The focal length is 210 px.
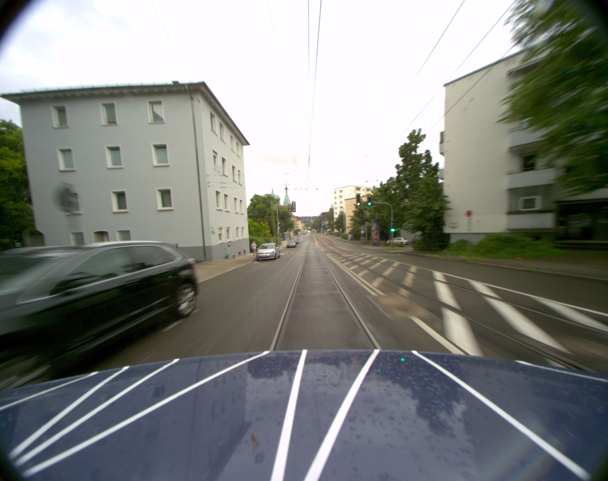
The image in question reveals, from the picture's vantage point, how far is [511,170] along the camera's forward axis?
15.3 m

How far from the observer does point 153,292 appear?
372 centimetres

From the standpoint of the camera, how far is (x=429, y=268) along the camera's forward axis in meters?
10.6

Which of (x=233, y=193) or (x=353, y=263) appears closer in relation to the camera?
(x=353, y=263)

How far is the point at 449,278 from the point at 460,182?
13.4 metres

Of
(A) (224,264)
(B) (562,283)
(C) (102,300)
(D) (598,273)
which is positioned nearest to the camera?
(C) (102,300)

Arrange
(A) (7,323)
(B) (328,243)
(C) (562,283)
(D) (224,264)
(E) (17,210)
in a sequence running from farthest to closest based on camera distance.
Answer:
1. (B) (328,243)
2. (E) (17,210)
3. (D) (224,264)
4. (C) (562,283)
5. (A) (7,323)

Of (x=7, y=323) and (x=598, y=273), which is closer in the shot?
(x=7, y=323)

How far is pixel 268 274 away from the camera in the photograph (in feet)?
36.4

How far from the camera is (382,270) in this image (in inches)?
414

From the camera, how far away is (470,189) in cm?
1702

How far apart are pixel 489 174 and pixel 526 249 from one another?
22.1ft

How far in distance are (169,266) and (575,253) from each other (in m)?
19.2

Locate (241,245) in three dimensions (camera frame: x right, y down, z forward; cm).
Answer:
(-700, 33, 2339)

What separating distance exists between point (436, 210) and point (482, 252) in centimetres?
565

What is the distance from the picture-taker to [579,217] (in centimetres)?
1496

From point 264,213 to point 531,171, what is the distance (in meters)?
70.1

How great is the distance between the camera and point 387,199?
2740 centimetres

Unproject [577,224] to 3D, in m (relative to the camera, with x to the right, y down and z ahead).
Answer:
(19.47, -1.28, 15.29)

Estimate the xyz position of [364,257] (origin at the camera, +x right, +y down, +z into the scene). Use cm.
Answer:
(488, 118, 1754)

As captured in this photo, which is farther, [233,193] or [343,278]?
[233,193]

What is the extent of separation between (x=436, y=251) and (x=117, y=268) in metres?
22.7

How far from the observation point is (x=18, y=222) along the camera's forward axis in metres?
18.8
